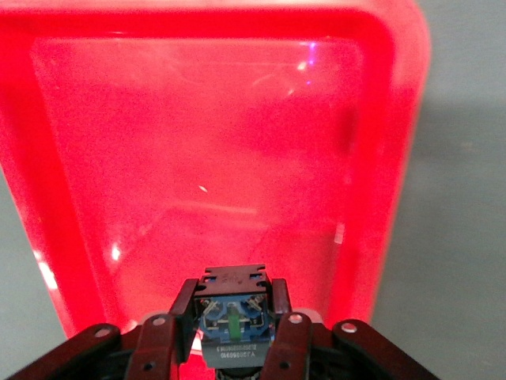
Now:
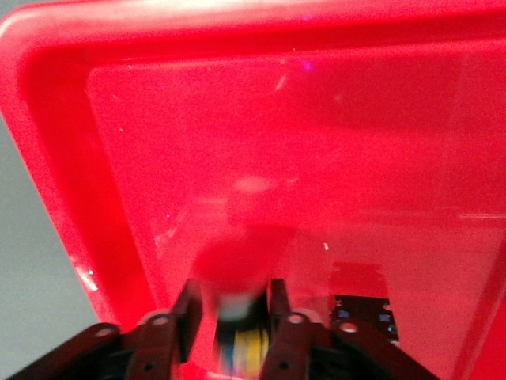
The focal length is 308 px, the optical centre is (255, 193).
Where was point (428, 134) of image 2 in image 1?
[271, 103]
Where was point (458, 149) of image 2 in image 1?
[293, 116]
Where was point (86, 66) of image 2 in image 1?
[29, 34]
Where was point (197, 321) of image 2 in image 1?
on the gripper
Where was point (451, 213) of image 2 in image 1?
[296, 167]
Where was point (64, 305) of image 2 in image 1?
[8, 244]
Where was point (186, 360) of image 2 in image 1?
on the gripper
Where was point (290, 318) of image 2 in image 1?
on the gripper
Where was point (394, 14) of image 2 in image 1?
[227, 13]
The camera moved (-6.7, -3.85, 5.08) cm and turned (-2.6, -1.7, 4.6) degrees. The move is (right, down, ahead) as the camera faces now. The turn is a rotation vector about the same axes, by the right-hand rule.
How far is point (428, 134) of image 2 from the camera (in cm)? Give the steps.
Same point in image 1: (271, 103)
Lens distortion: small
Without the rotation = (271, 103) rotated by (2.6, 1.7, -4.6) degrees = (273, 86)
Disparity in x = 273 - 428 = -155 px
Pixels from centre = 273 - 255 = 18 px
Depth = (focal length × move right - pixels from centre × move ahead) / disparity = (308 × (-6.7) - 18 × 5.08) / (-155) = (-2063.6 - 91.44) / (-155) = -2155.04 / (-155) = 13.9 cm
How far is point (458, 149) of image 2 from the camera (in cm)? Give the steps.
Same point in image 1: (293, 116)
Lens distortion: small
Without the rotation = (293, 116) rotated by (2.6, 1.7, -4.6) degrees = (296, 97)
Disparity in x = 296 - 458 = -162 px
Pixels from centre = 296 - 255 = 41 px
Depth = (focal length × move right - pixels from centre × move ahead) / disparity = (308 × (-6.7) - 41 × 5.08) / (-162) = (-2063.6 - 208.28) / (-162) = -2271.88 / (-162) = 14.0 cm
